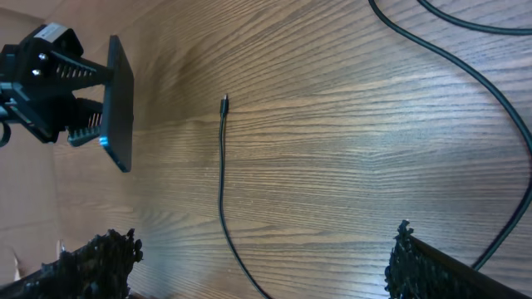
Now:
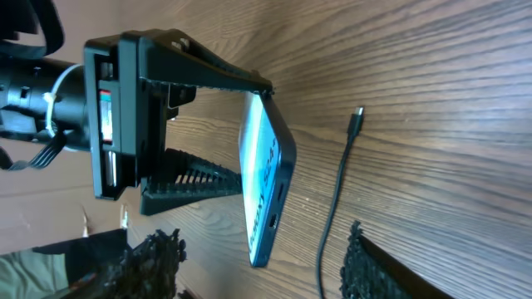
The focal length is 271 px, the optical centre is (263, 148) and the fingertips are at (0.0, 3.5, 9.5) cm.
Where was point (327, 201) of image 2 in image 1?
[218, 164]
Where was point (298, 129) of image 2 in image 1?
[194, 119]
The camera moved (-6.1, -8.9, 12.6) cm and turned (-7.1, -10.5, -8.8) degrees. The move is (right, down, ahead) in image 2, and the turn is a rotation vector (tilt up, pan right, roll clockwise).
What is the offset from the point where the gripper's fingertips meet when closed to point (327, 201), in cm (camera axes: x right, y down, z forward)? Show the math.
In image 1: (218, 164)
Lens distortion: small
Corrected for the turn = (218, 164) rotated by (7.1, 10.5, 8.8) degrees = (269, 127)
Disparity in y = 127 - 201 = -74 px
Pixels from centre = 127 - 148 = -21 px
Depth = (focal length * move down - pixels from centre * move ahead) / disparity = (271 * (-8.9) - (-21) * 12.6) / (-74) = (-2411.9 - (-264.6)) / (-74) = -2147.3 / (-74) = 29.0 cm
Right of the camera = (x - centre x) * depth / focal length = (327 - 263) * 29.0 / 271 = 6.8 cm
Down from the camera = (y - centre y) * depth / focal length = (201 - 148) * 29.0 / 271 = 5.7 cm
Offset = (right, down, depth) - fingertips = (6.8, 5.7, 29.0) - (0.0, 3.5, 9.5) = (6.8, 2.2, 19.5) cm
Is that point where the fingertips would close? no
